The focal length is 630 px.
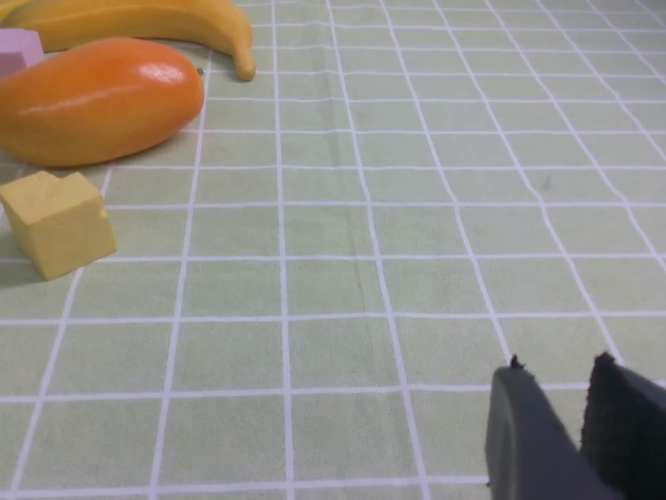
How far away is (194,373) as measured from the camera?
0.834 ft

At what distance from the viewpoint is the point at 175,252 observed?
0.306 m

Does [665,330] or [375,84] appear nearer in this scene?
[665,330]

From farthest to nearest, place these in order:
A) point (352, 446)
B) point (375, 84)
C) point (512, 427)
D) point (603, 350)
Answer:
1. point (375, 84)
2. point (603, 350)
3. point (352, 446)
4. point (512, 427)

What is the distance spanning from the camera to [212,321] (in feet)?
0.903

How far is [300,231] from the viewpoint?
12.71 inches

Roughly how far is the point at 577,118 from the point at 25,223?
336 millimetres

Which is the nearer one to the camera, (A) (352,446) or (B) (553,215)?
(A) (352,446)

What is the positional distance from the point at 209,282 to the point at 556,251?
173 mm

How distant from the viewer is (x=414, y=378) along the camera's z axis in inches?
10.20

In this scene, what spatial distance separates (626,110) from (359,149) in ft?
0.619

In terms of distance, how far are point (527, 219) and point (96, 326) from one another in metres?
0.223

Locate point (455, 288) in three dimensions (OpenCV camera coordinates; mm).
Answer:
(58, 18, 298)

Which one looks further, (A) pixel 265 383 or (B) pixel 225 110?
(B) pixel 225 110

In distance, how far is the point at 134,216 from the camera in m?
0.324

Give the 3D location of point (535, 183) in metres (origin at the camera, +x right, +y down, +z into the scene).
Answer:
(0.115, -0.038, 0.363)

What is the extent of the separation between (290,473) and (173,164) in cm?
20.2

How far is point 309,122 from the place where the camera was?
40.1 cm

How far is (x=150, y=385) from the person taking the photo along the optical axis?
0.249 m

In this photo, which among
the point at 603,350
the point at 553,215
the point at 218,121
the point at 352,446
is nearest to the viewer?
the point at 352,446

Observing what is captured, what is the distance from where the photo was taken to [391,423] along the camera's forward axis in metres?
0.242

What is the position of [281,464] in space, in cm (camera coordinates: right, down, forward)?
(-1.9, 7.8, 22.7)

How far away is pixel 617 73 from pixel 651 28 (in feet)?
0.326
